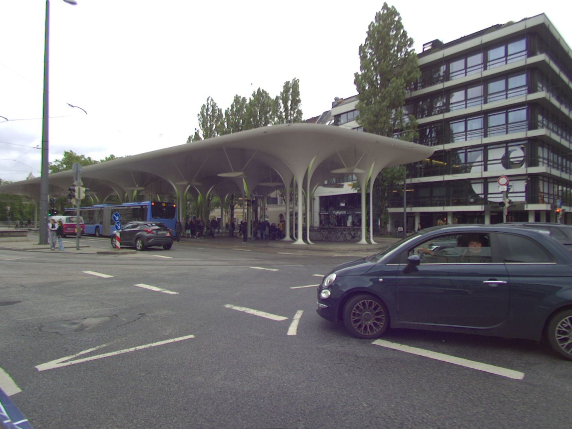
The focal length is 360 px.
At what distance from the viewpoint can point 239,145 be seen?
71.6ft

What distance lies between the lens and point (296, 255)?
63.7ft

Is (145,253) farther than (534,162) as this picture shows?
No

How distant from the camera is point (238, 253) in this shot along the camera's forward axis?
20.2 meters

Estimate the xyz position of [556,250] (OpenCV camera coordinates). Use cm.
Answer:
(308, 40, 418)

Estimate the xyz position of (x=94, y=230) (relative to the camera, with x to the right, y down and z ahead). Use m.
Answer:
(-18.08, 1.49, 33.03)

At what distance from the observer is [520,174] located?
1445 inches

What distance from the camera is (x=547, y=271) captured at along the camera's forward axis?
4.09m

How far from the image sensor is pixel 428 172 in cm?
5066

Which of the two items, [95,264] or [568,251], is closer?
[568,251]

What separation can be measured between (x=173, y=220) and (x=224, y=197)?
30.0m

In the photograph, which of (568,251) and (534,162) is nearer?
(568,251)

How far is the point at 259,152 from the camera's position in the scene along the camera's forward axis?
23696 millimetres

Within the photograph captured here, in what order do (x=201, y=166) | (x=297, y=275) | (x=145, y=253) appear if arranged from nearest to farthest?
(x=297, y=275)
(x=145, y=253)
(x=201, y=166)

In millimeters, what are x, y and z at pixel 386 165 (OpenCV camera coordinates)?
(7114, -3385, 25698)

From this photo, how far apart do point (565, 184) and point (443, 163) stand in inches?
543

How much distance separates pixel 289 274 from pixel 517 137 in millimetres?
35940

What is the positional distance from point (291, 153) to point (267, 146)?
1618mm

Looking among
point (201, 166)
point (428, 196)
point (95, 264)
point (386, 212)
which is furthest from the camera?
point (428, 196)

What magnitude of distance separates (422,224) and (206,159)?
1266 inches

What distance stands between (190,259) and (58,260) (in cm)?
538

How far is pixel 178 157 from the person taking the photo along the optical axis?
95.0 ft

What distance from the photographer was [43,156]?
66.0 feet
